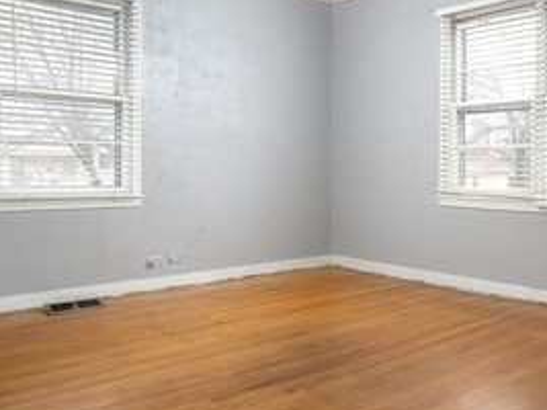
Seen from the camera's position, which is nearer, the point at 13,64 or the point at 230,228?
the point at 13,64

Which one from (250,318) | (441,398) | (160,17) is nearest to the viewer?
(441,398)

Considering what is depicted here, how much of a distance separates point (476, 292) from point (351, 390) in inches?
92.1

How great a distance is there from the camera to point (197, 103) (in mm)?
4993

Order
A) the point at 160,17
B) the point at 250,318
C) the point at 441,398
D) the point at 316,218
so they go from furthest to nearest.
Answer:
the point at 316,218 → the point at 160,17 → the point at 250,318 → the point at 441,398

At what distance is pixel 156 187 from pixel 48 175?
0.84m

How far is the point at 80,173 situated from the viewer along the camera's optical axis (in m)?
4.50

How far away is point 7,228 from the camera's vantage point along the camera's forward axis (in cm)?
415

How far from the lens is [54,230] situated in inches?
171

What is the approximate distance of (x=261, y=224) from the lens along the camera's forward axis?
17.8ft

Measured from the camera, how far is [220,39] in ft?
16.7

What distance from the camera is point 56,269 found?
14.3 feet

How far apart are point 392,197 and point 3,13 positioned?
347 cm

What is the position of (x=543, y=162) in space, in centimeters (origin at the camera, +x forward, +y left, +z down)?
(408, -206, -32)

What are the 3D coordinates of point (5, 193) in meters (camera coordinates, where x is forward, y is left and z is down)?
(4.11, 1.83, -0.09)

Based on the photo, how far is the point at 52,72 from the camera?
4303 mm

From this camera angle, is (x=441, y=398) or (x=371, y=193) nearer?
(x=441, y=398)

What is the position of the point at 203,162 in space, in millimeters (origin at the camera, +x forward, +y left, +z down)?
(5064, 589, -379)

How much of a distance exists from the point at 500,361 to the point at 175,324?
6.65 feet

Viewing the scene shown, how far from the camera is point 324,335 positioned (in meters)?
3.48

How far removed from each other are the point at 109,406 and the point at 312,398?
34.2 inches

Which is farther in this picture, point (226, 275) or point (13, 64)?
point (226, 275)

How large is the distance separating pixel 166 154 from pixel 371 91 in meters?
2.06
